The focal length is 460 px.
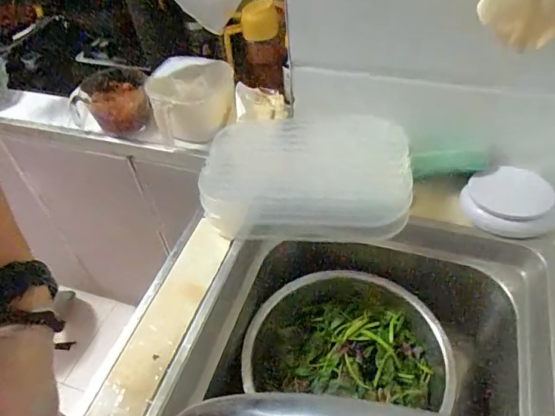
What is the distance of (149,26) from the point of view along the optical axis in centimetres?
93.2

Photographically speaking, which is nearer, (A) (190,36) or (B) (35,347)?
(B) (35,347)

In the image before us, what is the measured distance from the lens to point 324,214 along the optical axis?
0.607m

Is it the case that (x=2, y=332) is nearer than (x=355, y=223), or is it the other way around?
(x=2, y=332)

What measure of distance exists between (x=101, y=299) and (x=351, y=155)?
1188 mm

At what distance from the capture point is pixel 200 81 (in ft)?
2.594

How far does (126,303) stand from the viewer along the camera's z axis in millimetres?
1537

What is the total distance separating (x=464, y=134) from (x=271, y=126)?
0.949ft

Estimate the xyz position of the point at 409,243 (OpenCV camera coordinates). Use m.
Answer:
(0.193, 0.052, 0.670)

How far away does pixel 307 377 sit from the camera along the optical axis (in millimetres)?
656

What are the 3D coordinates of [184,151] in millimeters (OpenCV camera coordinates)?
(-165, -101, 816)

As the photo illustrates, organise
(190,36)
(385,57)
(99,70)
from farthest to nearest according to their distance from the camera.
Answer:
1. (99,70)
2. (190,36)
3. (385,57)

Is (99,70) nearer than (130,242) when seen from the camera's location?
Yes

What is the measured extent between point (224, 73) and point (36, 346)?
0.577m

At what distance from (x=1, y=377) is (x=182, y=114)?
22.15 inches

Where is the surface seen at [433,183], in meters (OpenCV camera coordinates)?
(0.234, -0.036, 0.688)

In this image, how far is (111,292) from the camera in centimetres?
153.2

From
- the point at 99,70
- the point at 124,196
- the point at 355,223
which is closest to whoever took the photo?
the point at 355,223

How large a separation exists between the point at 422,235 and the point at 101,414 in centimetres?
47.4

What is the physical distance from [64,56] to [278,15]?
1.821 feet

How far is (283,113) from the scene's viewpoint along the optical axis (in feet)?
2.482

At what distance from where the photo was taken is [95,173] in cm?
139.8

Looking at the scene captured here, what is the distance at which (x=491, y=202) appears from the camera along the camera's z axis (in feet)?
2.174
